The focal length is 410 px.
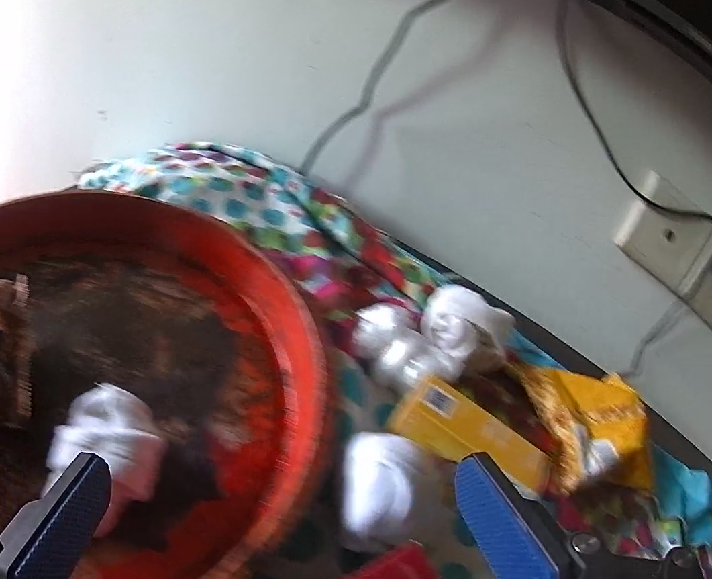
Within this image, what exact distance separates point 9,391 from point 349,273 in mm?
283

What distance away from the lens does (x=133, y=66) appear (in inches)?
19.90

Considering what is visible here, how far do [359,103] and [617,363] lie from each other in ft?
1.303

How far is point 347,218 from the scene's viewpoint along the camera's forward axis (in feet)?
1.295

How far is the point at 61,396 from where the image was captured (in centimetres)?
18.4

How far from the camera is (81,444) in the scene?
138mm

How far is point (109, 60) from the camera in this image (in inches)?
20.34

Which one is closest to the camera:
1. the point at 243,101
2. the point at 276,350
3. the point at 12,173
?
the point at 276,350

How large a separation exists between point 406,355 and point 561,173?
248 mm

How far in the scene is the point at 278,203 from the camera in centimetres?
38.7

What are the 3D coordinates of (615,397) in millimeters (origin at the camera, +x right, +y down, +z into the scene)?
(218, 79, 284)

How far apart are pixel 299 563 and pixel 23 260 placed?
0.302 m

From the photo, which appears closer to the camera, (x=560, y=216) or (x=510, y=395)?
(x=510, y=395)

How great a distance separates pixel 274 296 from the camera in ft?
0.901

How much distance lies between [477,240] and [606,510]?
0.287 m

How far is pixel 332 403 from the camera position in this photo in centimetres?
20.3

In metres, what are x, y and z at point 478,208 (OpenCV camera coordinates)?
(0.128, -0.084, 0.410)

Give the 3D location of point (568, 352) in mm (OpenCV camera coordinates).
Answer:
(231, 60, 400)

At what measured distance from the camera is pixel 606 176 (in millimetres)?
335

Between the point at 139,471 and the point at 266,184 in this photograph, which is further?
the point at 266,184

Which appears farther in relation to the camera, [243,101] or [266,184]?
[243,101]

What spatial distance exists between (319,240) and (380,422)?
17.3cm

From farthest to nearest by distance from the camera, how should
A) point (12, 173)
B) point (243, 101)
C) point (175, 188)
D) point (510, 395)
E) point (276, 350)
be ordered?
point (12, 173), point (243, 101), point (175, 188), point (510, 395), point (276, 350)
